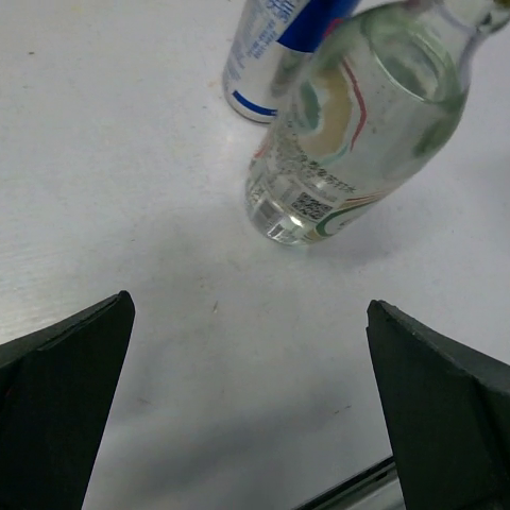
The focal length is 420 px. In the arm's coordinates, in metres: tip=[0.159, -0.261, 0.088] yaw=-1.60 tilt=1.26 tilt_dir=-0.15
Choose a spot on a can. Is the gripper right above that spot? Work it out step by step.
Can: at (279, 32)
Where the gripper would land: (203, 338)
Offset right in the picture ≈ 0.012 m
Offset up in the picture ≈ 0.137 m
Picture right, in the arm's axes = (cos(yaw), sin(yaw)) = (cos(-1.60), sin(-1.60)) = (-0.029, -1.000)
Picture up, in the arm's axes = (-sin(yaw), cos(yaw)) = (1.000, -0.029)
Move = offset right · picture right + offset up · picture up = 0.012 · (-0.029, -1.000) + 0.137 · (1.000, -0.029) = (0.137, -0.016) m
Target = tip + move = (0.159, -0.261) + (0.137, -0.016) = (0.296, -0.277) m
Length of the move = √(0.137² + (-0.016)²) = 0.138 m
Lined up (within 0.02 m)? 0.138 ≥ 0.02, so no
